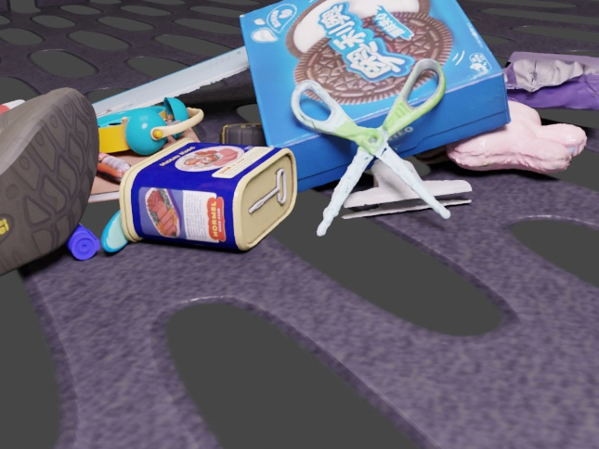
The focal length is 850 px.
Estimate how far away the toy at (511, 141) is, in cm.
71.9
